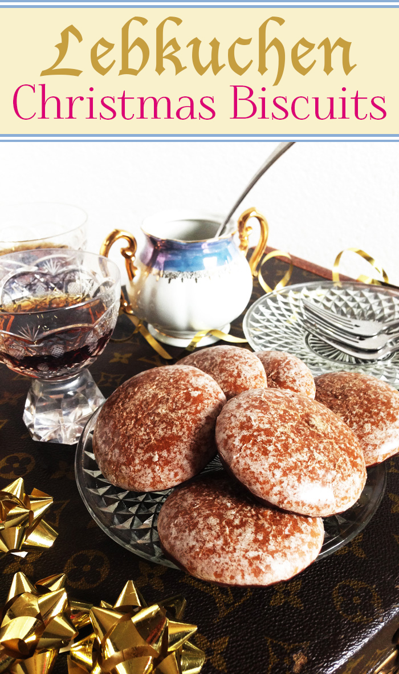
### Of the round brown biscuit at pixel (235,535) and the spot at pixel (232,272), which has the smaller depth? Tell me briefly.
Closer: the round brown biscuit at pixel (235,535)

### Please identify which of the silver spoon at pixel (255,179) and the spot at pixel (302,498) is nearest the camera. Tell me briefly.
The spot at pixel (302,498), I think.

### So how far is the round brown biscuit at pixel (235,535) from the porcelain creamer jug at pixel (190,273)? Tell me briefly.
Somewhere around 21.7 cm.

